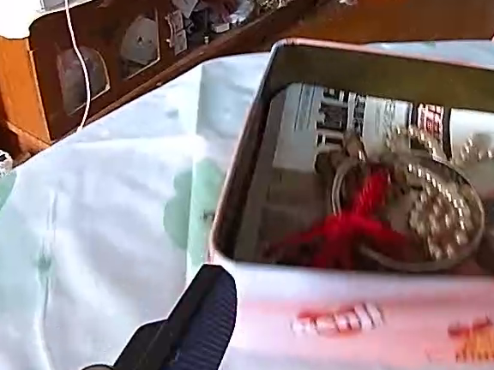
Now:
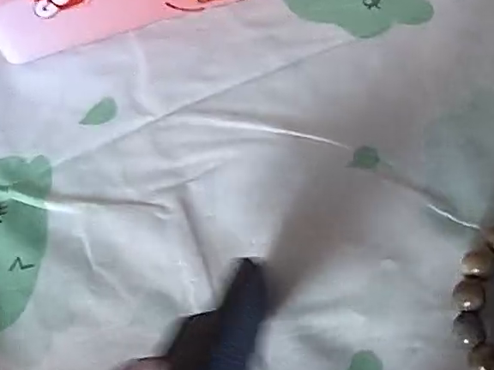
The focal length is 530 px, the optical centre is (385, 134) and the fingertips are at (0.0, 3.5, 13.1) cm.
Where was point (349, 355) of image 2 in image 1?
out of view
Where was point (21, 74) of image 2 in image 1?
[245, 368]
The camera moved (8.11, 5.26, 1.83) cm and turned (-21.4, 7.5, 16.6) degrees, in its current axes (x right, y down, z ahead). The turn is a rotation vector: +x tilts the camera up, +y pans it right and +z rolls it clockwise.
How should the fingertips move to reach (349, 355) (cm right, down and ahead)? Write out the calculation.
Same point in image 1: out of view, so can't triangulate
Depth by eye ≈ 11.3 cm
Right of the camera ≈ -0.8 cm
Down from the camera ≈ 5.0 cm
Offset = (right, down, depth) - fingertips = (-0.8, 5.0, 11.3) - (0.0, 3.5, 13.1) = (-0.8, 1.5, -1.8) cm
Between the fingers? maybe
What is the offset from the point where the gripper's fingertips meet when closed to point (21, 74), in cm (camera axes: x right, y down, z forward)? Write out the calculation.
Same point in image 1: (245, 368)
Lens distortion: too large to triangulate
Depth by eye ≈ 16.3 cm
Right of the camera ≈ -13.7 cm
Down from the camera ≈ -2.3 cm
Offset = (right, down, depth) - fingertips = (-13.7, -2.3, 16.3) - (0.0, 3.5, 13.1) = (-13.7, -5.8, 3.2) cm
Between the fingers? no
